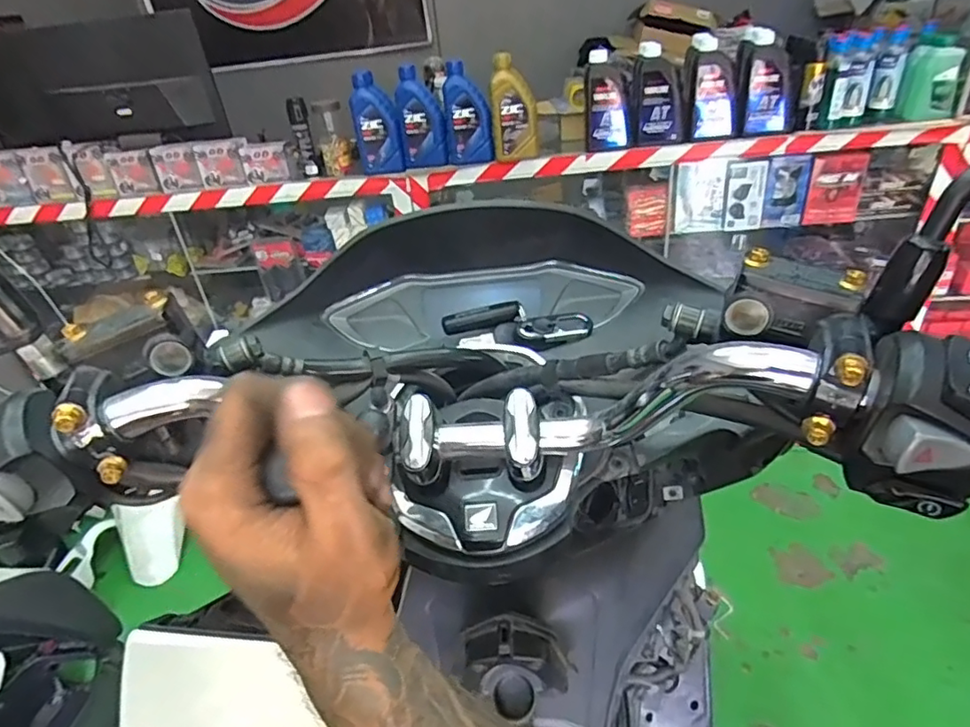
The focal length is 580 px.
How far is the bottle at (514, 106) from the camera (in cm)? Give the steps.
Edges: (507, 52), (518, 160)
Actual size ≈ 27.1 cm
Size in pixels = √((518 - 507)² + (160 - 52)²) = 109 px
Distance from the camera = focal length × actual size / size in pixels = 580 × 27.1 / 109 = 144.2 cm
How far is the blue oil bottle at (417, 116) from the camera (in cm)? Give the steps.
Edges: (410, 64), (430, 167)
Actual size ≈ 27.0 cm
Size in pixels = √((430 - 410)² + (167 - 64)²) = 105 px
Distance from the camera = focal length × actual size / size in pixels = 580 × 27.0 / 105 = 149.1 cm
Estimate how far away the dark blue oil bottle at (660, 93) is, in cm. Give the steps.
Edges: (658, 42), (657, 145)
Actual size ≈ 25.4 cm
Size in pixels = √((658 - 657)² + (145 - 42)²) = 103 px
Distance from the camera = focal length × actual size / size in pixels = 580 × 25.4 / 103 = 143.0 cm
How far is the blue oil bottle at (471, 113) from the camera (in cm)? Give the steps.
Edges: (460, 60), (471, 164)
Actual size ≈ 26.3 cm
Size in pixels = √((471 - 460)² + (164 - 60)²) = 105 px
Distance from the camera = focal length × actual size / size in pixels = 580 × 26.3 / 105 = 145.3 cm
